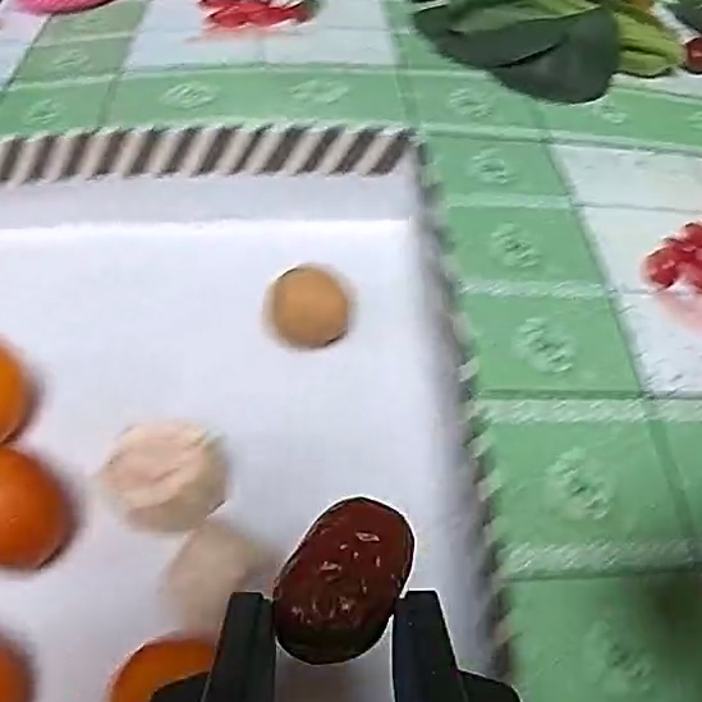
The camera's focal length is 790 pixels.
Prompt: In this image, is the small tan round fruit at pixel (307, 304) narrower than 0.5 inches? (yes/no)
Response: no

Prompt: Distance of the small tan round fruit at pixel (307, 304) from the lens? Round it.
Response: The depth is 22 centimeters.

